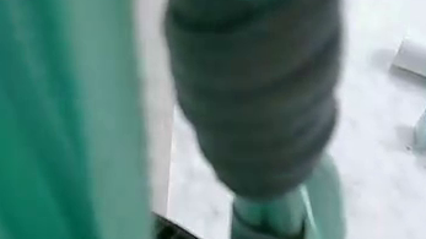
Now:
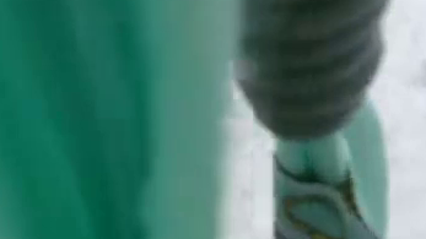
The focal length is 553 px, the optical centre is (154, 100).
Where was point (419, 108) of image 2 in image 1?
[387, 169]
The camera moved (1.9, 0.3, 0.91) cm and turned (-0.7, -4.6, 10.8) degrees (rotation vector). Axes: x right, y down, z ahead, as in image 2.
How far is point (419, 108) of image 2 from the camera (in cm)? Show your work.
Match in image 1: (387, 169)
Lens distortion: small
Without the rotation = (387, 169) rotated by (0.7, 4.6, -10.8) degrees = (449, 114)
Shift in x = 449 - 419 = 30 px
Pixels from centre = 449 - 154 = 295 px
Depth = (focal length * move right - pixels from centre * move ahead) / shift = (553 * 1.9 - 295 * 0.91) / 30 = (1050.7 - 268.45) / 30 = 782.25 / 30 = 26.1 cm
